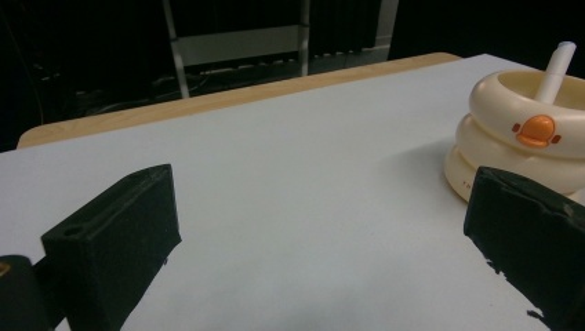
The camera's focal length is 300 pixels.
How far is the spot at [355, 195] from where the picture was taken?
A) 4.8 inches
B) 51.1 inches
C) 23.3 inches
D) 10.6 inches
D
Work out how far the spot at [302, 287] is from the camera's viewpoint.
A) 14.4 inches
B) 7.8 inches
B
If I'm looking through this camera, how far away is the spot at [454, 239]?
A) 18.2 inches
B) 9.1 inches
B
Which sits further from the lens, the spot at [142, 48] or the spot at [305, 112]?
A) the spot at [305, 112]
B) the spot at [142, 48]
B
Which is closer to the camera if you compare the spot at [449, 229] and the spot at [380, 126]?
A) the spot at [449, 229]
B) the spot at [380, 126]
A
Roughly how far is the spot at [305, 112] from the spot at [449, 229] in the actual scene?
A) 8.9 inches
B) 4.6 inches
A
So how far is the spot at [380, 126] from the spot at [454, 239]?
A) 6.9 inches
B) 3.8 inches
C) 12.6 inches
A
